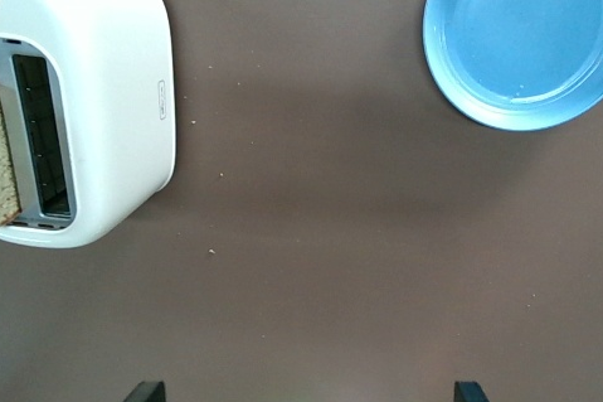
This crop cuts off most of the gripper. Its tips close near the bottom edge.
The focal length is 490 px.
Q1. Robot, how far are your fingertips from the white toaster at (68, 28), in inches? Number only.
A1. 12.3

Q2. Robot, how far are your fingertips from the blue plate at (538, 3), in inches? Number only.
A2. 16.8

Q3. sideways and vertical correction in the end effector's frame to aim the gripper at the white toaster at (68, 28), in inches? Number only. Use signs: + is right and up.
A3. -7.1, 6.7

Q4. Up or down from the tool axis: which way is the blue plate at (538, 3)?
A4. up

